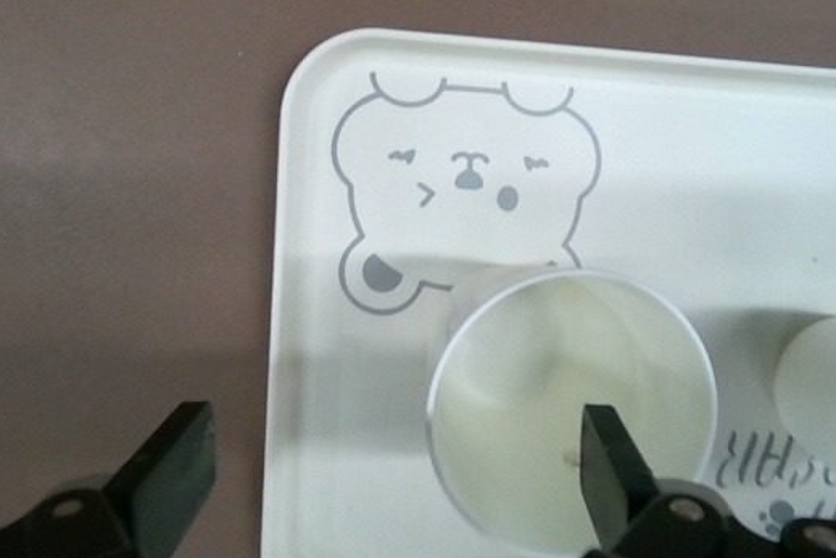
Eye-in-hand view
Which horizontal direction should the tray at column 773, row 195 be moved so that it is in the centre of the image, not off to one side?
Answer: left
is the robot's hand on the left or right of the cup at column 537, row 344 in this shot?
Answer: left
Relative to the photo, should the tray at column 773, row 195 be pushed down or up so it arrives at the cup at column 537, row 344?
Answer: down
